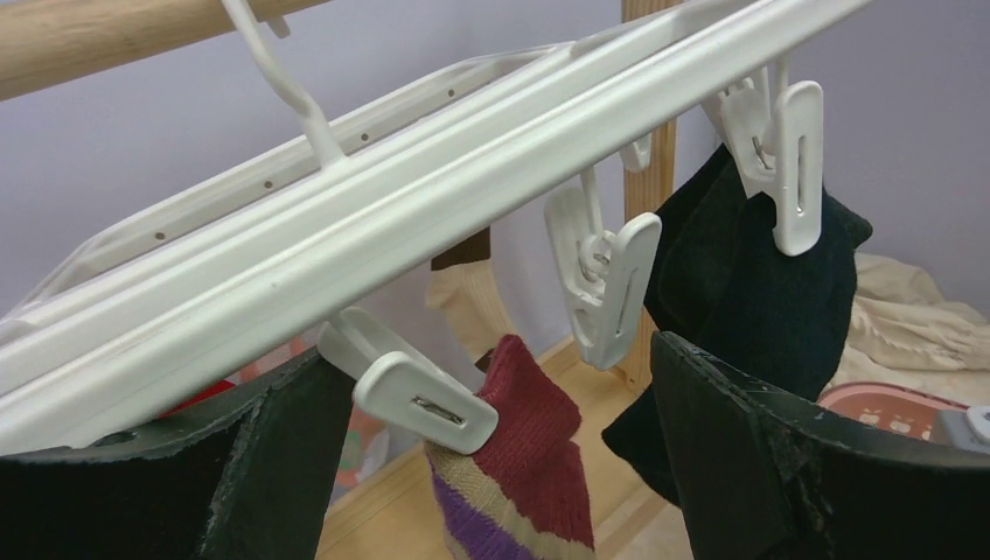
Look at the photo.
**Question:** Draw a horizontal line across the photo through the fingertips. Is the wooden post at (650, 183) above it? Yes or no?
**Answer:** Yes.

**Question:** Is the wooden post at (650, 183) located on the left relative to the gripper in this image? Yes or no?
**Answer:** No

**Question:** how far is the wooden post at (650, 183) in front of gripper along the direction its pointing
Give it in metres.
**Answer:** 0.279 m along the approach axis.

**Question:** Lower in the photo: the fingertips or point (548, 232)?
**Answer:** In the photo, the fingertips appear lower than point (548, 232).

